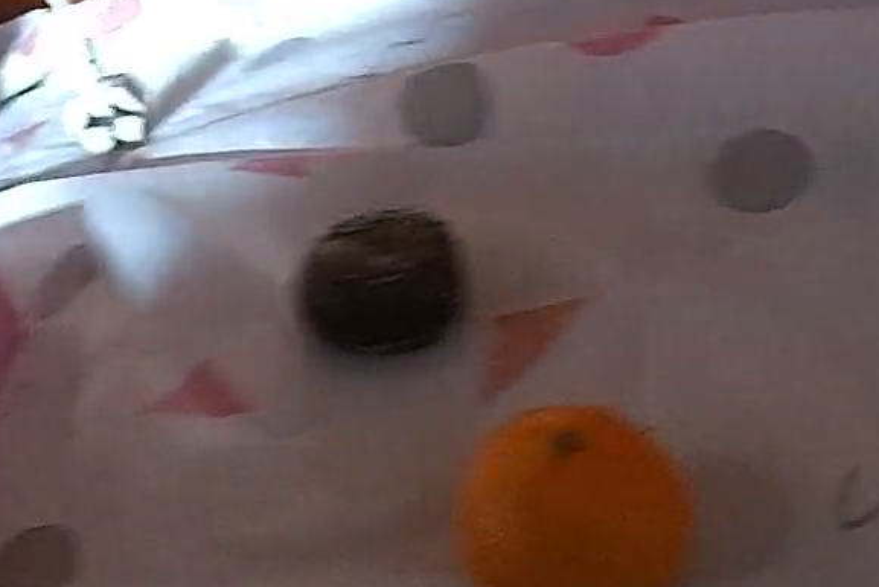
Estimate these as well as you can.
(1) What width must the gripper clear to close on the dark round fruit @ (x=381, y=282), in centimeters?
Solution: 3.9 centimeters or so.
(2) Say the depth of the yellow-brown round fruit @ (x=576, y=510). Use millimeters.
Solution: It's about 151 millimeters away.
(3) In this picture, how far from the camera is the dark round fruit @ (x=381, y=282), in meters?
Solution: 0.214 meters.
